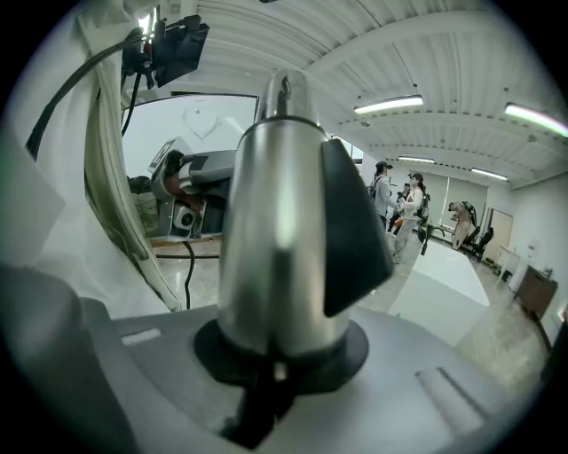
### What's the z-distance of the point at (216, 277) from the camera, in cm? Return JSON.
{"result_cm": 133.8}

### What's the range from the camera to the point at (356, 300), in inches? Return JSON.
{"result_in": 3.3}

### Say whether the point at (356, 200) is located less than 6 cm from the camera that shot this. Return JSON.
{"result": false}

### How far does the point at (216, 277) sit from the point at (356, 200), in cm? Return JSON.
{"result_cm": 159.8}

